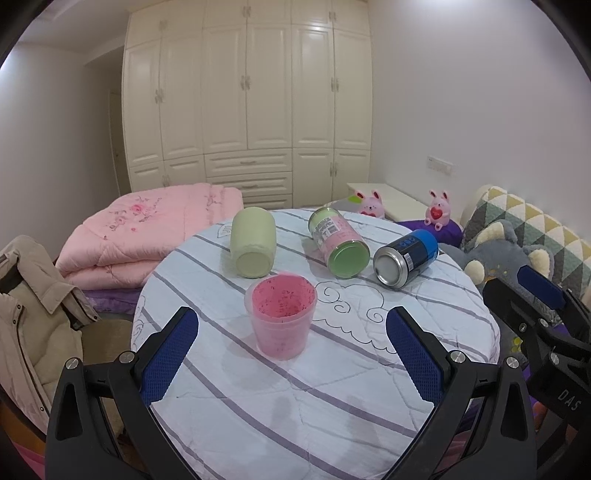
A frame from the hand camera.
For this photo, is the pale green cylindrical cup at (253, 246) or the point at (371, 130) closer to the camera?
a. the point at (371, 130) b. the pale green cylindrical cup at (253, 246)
b

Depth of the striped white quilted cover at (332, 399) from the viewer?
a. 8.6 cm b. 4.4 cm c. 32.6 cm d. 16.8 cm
d

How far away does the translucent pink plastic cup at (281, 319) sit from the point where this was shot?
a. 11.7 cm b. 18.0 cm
b

